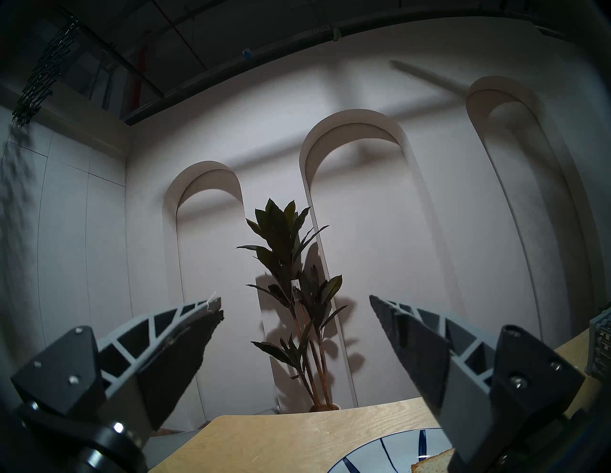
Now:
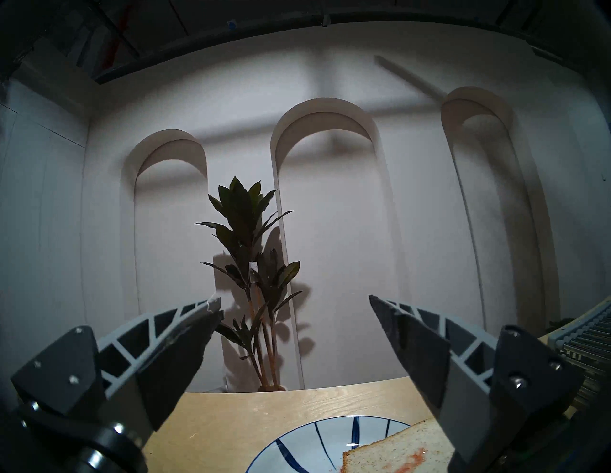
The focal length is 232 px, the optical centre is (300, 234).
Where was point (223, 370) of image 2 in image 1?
[274, 390]
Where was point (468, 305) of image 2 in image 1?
[522, 303]
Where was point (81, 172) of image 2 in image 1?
[123, 210]
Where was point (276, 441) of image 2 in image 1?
[343, 459]
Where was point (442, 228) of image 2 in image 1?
[487, 225]
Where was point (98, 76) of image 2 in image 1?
[127, 118]
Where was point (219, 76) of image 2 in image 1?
[243, 106]
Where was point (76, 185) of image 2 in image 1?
[119, 221]
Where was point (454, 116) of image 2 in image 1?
[480, 108]
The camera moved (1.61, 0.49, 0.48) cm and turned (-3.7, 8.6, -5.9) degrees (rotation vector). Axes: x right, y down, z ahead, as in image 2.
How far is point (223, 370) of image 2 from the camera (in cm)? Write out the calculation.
Same point in image 1: (274, 390)
Lens distortion: too large to triangulate
Depth by eye: about 161.2 cm
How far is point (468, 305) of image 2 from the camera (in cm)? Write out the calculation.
Same point in image 1: (522, 303)
Lens distortion: too large to triangulate
Depth by eye: about 140.3 cm
